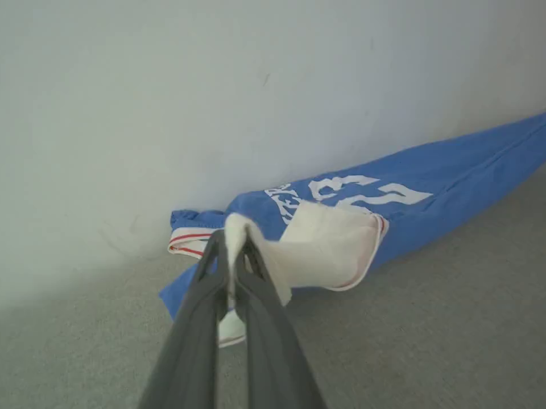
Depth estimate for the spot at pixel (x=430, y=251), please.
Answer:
272 mm.
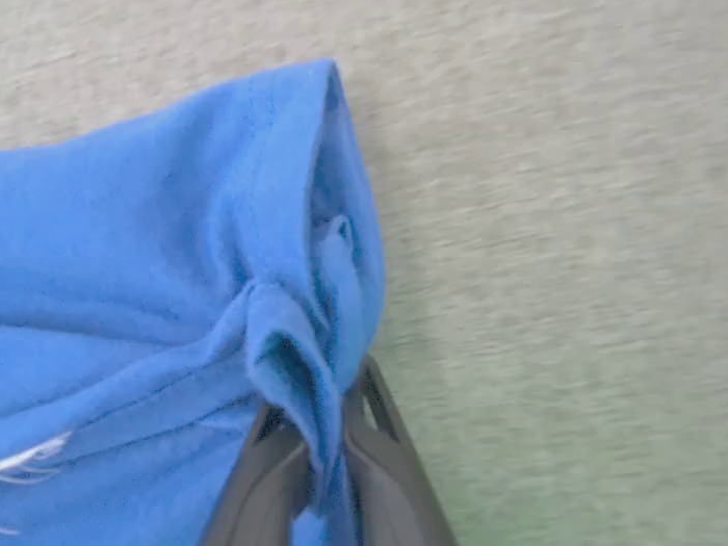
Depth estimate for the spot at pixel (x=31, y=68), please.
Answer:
128 mm.
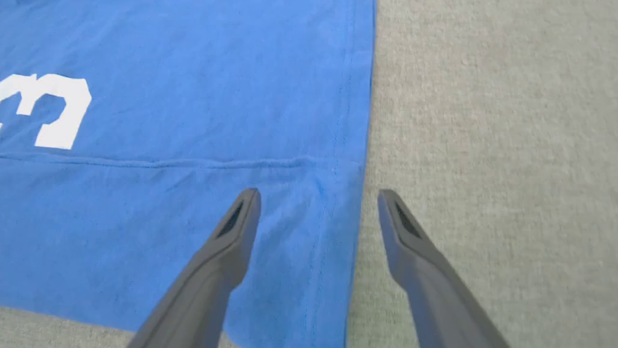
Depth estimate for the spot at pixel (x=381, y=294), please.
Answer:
146 mm.
